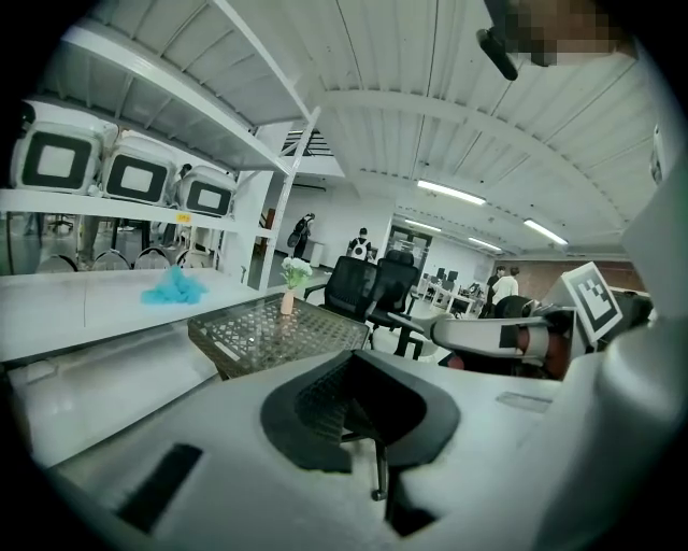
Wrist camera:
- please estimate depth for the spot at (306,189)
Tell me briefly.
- 4.48 m, roughly.
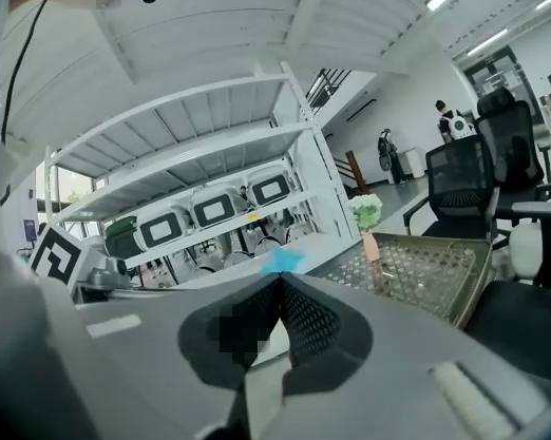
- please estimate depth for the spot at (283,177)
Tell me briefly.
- 1.03 m, roughly.
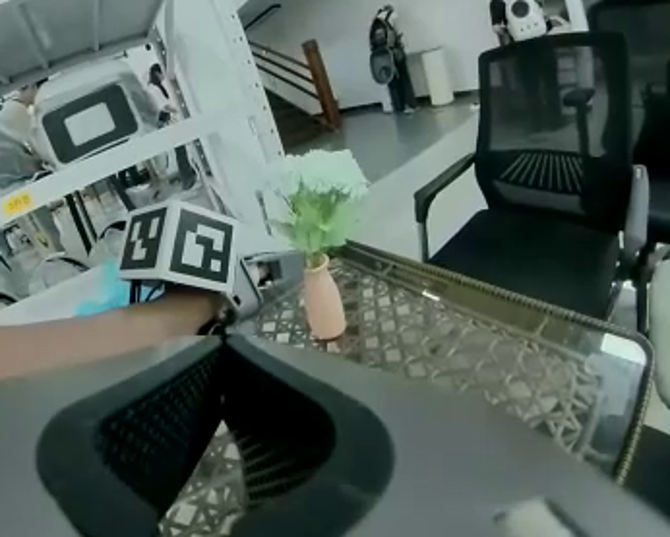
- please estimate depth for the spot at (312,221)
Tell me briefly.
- 0.39 m, roughly.
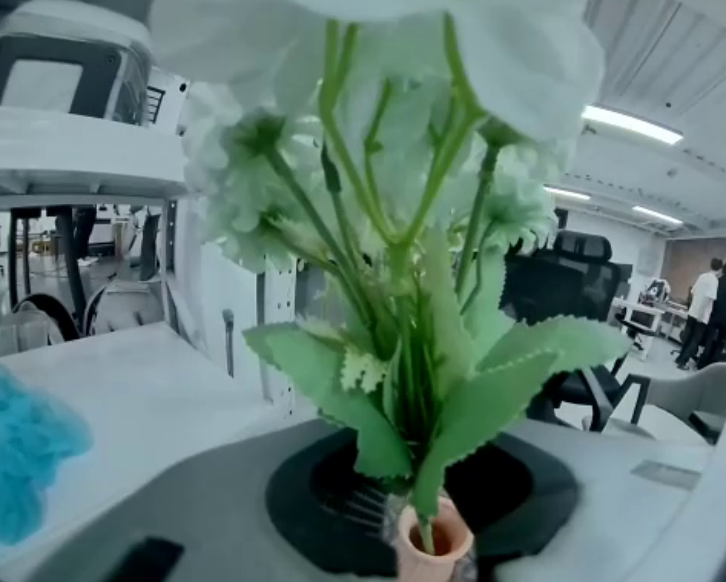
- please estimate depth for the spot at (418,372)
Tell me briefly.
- 0.08 m, roughly.
